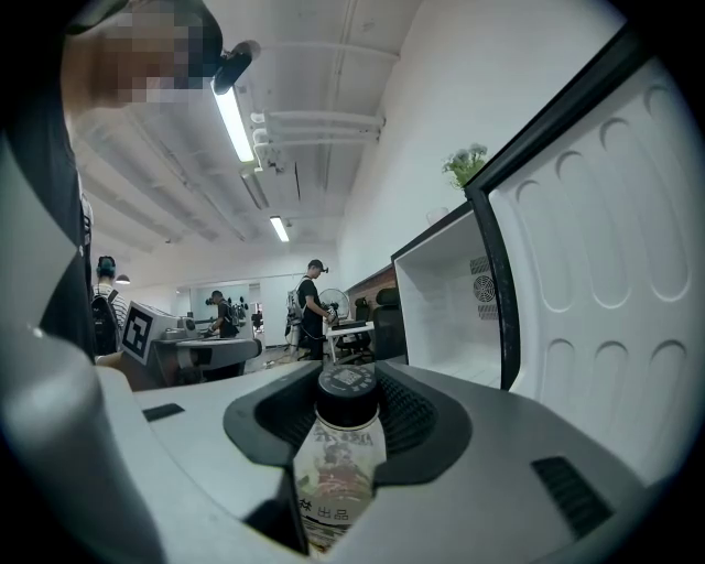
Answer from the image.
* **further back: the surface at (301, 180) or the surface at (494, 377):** the surface at (301, 180)
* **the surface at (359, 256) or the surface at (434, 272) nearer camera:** the surface at (434, 272)
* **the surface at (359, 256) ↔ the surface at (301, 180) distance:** 177.5 centimeters
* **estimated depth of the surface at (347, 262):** 405.6 centimeters
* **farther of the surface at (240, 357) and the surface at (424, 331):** the surface at (424, 331)
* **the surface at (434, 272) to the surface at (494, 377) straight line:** 41.9 centimeters
